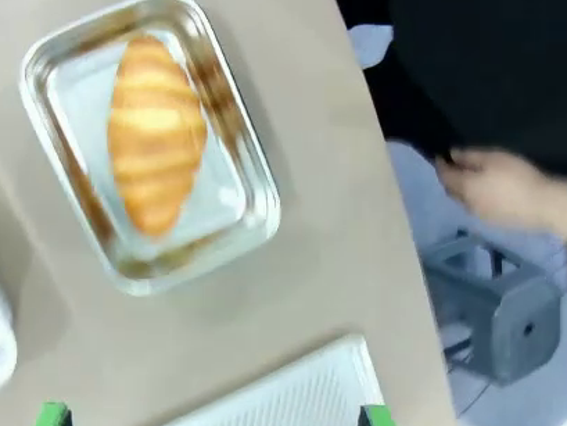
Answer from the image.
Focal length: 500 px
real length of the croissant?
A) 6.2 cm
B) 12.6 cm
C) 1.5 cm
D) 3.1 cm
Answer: B
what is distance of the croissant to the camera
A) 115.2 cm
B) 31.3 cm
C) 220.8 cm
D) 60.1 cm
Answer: B
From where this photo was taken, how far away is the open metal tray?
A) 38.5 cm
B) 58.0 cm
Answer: A
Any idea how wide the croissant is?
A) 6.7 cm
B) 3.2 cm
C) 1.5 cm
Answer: A
